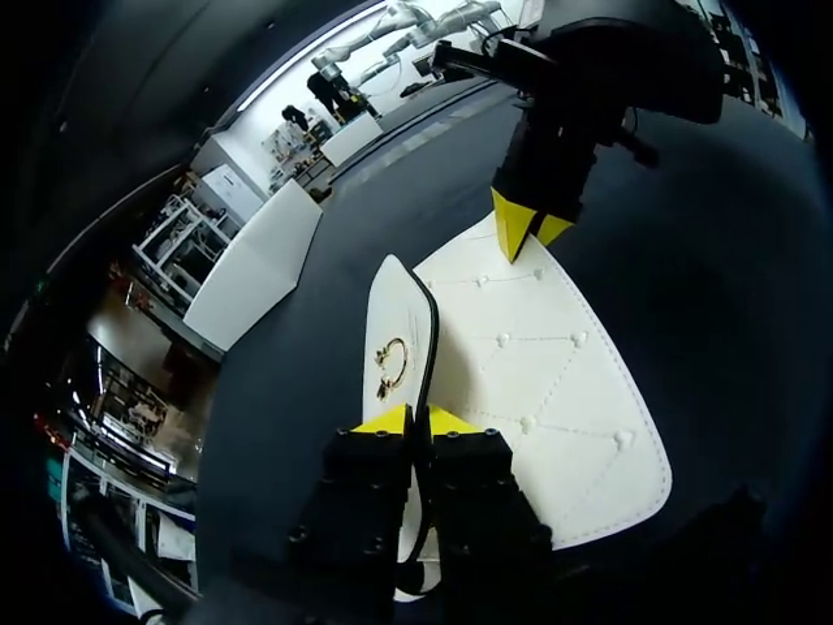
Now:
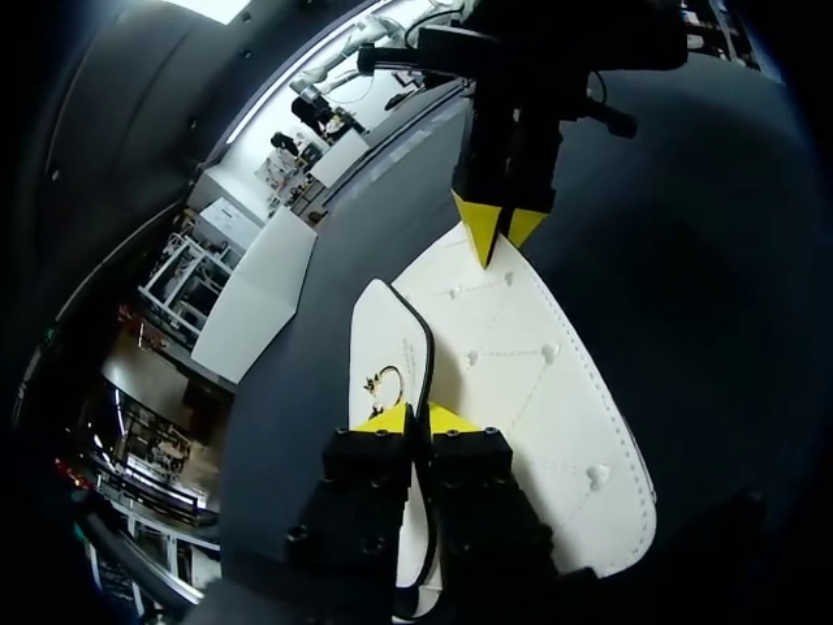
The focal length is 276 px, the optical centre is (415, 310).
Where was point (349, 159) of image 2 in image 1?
[361, 141]
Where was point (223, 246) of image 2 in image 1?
[221, 213]
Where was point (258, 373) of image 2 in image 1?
[250, 342]
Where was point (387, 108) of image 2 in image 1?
[402, 95]
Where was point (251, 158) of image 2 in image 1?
[260, 128]
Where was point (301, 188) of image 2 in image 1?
[306, 163]
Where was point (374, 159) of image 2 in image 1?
[386, 144]
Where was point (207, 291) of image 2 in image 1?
[201, 255]
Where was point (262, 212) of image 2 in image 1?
[264, 183]
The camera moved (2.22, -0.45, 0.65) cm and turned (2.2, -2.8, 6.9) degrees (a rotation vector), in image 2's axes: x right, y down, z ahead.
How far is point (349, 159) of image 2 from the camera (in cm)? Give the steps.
Same point in image 1: (361, 141)
Lens distortion: too large to triangulate
Estimated depth ~ 130.0 cm
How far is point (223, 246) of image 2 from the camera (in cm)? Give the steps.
Same point in image 1: (221, 213)
Lens distortion: too large to triangulate
Estimated depth ~ 366.8 cm
